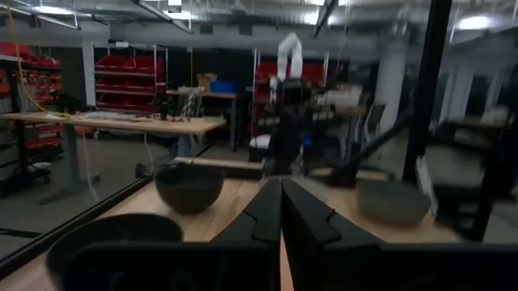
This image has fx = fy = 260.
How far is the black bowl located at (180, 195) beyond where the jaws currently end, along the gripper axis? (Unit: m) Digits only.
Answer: 0.353
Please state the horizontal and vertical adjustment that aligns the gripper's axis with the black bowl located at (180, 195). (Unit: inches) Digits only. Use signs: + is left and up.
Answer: 6.6, -8.1
